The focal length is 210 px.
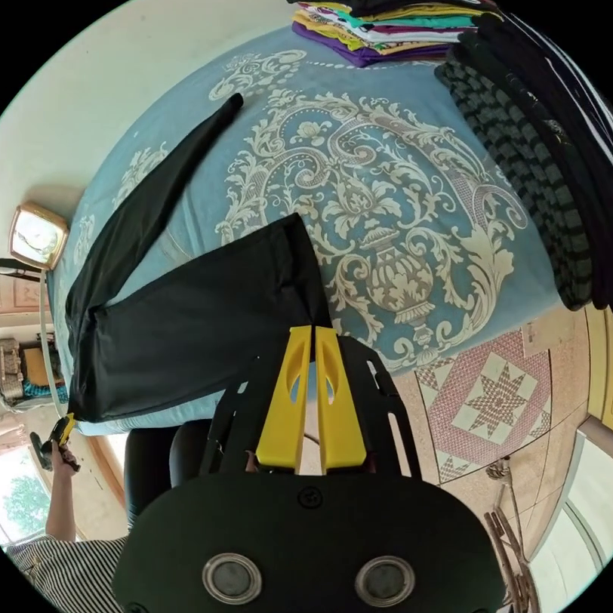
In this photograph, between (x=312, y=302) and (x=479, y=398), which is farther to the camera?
(x=479, y=398)

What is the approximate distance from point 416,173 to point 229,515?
0.244m

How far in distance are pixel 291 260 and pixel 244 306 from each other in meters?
0.062

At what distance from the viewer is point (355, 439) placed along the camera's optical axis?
58mm

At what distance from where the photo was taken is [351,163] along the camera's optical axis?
0.582 ft

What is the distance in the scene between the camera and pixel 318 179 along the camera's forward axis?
0.187 meters

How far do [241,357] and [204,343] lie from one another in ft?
0.151

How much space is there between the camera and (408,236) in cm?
16.0

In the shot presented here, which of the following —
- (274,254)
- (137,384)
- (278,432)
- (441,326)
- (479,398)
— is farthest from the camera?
(479,398)

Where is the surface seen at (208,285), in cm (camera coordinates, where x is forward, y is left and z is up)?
(20.8, 10.1, 2.4)

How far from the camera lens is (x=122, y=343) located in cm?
24.9

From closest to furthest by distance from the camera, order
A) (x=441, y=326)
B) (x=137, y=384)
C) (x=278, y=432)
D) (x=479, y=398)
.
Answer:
(x=278, y=432)
(x=441, y=326)
(x=137, y=384)
(x=479, y=398)

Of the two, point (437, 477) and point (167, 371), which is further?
point (437, 477)

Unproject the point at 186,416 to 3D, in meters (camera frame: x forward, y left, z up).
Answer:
(0.222, 0.157, -0.136)

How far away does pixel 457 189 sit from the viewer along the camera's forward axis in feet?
0.480

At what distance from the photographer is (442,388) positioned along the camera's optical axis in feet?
1.636

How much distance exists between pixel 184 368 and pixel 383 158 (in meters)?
0.301

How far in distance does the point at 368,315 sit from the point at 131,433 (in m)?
0.474

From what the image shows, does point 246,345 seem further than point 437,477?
No

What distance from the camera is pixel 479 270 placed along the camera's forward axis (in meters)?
0.139

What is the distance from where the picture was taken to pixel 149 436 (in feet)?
0.931

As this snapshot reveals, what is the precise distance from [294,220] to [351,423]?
0.570ft

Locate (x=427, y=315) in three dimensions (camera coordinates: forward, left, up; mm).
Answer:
(151, -96, -5)
